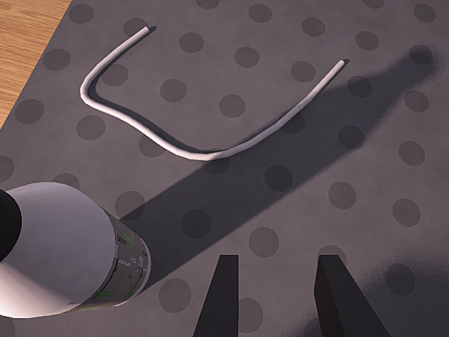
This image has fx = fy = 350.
Aligning the TCP with the bottle requires a shift to the left.
The horizontal offset in the image from the tool tip to pixel (393, 64) is 15 cm right.
To be level with pixel (412, 57), the gripper must still advance 31 cm.
Distance from the claw tips to pixel (342, 48) is estimated at 33 cm.
